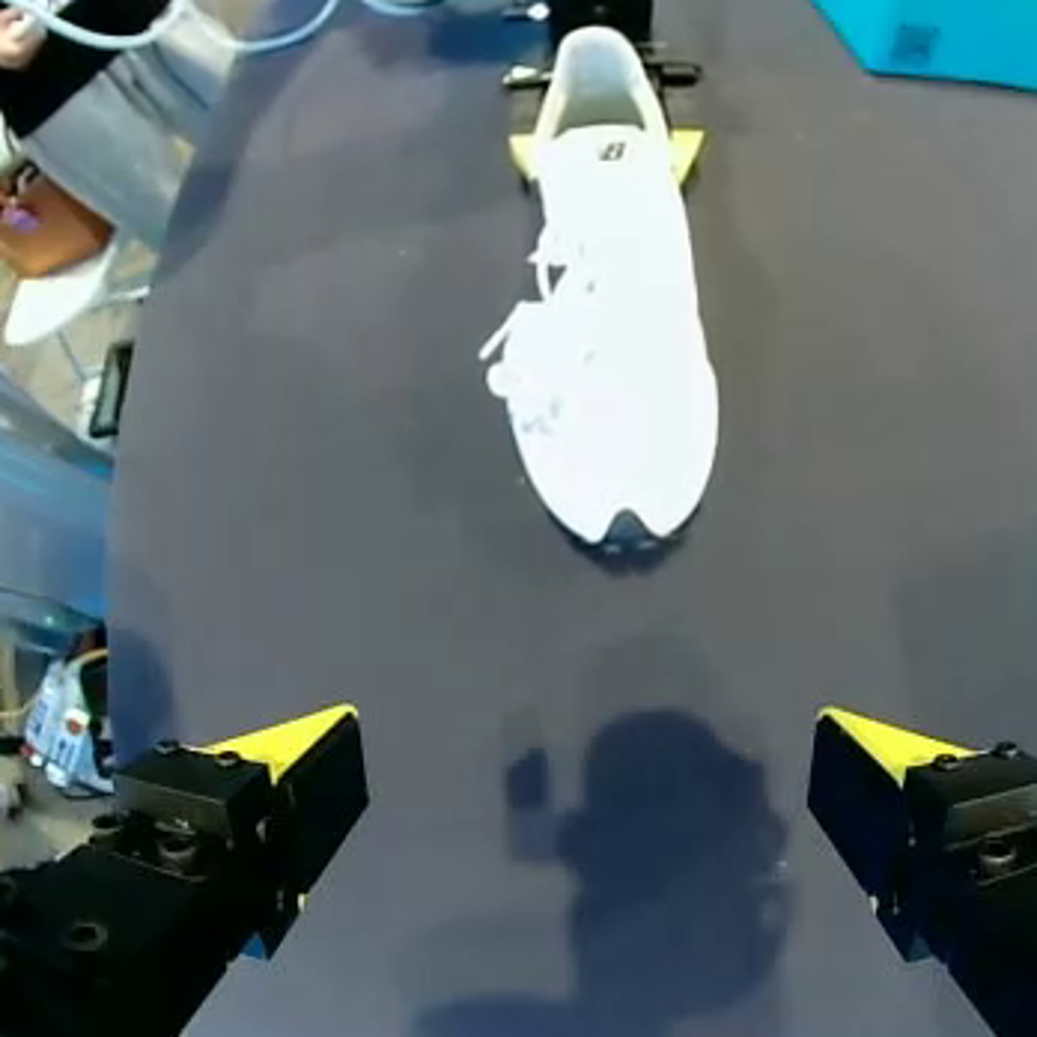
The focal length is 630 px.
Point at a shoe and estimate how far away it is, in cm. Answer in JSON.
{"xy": [597, 362], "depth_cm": 27.6}
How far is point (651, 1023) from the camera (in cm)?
24.6
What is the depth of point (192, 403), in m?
0.38
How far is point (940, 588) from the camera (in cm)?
29.9
